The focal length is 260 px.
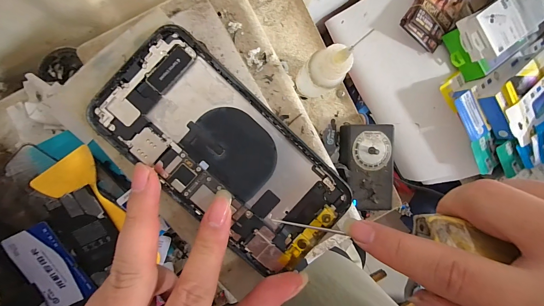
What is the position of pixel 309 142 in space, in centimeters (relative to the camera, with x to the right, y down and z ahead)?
(3.1, -0.9, 21.8)

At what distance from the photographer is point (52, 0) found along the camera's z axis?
25.6 cm

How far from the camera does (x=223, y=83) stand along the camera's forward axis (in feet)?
0.504

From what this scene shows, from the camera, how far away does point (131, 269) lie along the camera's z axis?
129 millimetres

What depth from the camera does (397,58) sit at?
0.762 metres

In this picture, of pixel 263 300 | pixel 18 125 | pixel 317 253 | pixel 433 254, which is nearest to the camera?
pixel 433 254

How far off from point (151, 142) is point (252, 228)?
7.8 cm

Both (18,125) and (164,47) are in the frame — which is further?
(18,125)

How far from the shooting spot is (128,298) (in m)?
0.126

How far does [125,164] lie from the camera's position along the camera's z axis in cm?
14.9

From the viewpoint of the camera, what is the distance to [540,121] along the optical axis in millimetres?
652

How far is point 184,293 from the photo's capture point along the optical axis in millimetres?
131

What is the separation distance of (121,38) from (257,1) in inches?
6.89

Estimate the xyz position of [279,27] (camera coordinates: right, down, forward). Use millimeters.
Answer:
(8, -134, 283)

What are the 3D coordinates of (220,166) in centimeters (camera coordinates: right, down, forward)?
(-3.1, 0.8, 15.8)

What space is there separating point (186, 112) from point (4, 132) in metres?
0.245

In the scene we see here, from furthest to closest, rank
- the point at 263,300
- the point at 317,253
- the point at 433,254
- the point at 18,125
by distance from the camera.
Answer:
the point at 18,125 > the point at 317,253 > the point at 263,300 > the point at 433,254

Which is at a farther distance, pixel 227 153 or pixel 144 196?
pixel 227 153

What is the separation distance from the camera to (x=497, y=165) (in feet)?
2.317

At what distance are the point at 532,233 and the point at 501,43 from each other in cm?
70.6

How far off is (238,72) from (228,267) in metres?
0.121

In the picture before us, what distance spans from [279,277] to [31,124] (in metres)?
0.292

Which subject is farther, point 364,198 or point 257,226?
point 364,198
